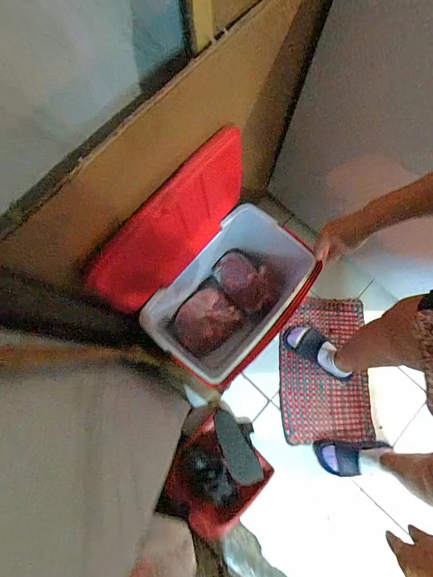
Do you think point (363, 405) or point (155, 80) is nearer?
point (155, 80)

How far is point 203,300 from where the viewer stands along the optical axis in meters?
0.978

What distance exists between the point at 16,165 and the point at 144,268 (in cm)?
30.9

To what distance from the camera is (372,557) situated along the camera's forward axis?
0.929 m

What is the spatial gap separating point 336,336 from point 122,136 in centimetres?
93.8

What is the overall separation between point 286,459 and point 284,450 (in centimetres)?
2.8

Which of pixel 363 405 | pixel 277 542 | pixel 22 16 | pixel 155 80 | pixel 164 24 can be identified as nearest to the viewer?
pixel 22 16

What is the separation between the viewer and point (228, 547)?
3.156 ft

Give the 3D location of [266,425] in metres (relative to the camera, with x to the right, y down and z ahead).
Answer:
(0.167, 0.461, 1.018)

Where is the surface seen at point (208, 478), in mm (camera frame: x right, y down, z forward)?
(-24, 584, 934)

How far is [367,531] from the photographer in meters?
0.939

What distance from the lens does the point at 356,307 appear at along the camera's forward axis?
110.9 centimetres

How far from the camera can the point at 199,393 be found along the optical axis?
1.028 metres

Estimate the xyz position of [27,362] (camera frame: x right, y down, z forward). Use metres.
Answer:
(-0.363, 0.143, 0.584)

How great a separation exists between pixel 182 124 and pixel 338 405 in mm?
974

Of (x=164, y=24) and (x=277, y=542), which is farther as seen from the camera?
(x=277, y=542)

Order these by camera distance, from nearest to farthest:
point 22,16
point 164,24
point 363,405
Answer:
point 22,16 < point 164,24 < point 363,405

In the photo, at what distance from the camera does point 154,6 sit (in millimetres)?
399

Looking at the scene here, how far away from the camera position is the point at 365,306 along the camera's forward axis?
3.621 ft

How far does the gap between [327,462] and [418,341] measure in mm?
685

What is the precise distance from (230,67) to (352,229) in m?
0.344

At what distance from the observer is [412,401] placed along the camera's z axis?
3.331 feet
